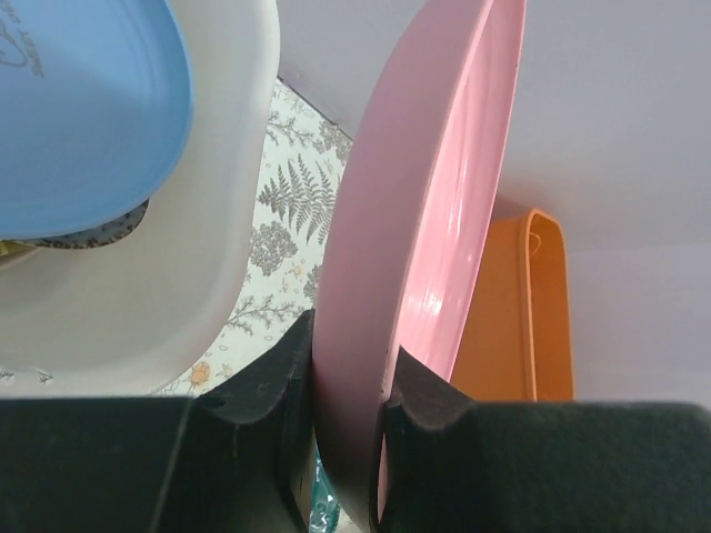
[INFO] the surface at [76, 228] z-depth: 7.8 inches
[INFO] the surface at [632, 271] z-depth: 33.3 inches
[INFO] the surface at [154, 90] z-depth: 9.6 inches
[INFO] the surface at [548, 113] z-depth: 19.9 inches
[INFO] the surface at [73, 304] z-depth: 11.7 inches
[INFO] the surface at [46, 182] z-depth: 7.9 inches
